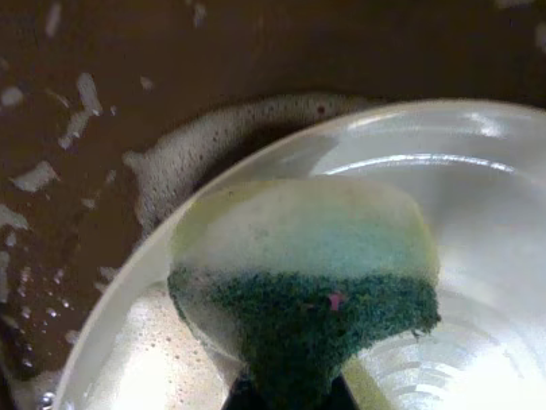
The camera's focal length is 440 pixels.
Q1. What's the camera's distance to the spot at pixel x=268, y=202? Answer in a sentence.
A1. The spot at pixel x=268, y=202 is at a depth of 81 mm.

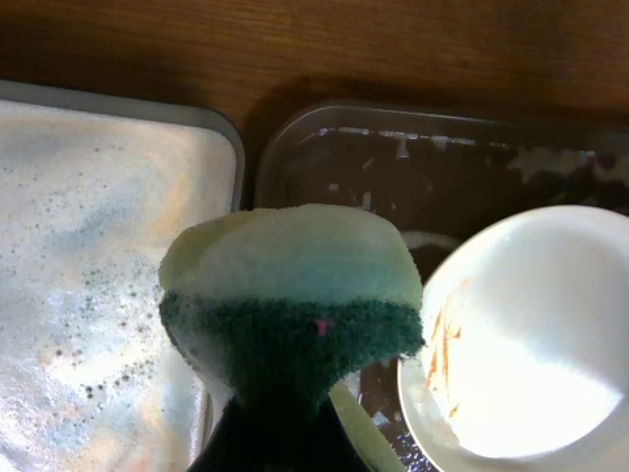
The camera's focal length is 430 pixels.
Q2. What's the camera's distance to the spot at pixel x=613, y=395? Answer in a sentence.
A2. The spot at pixel x=613, y=395 is at a depth of 293 mm.

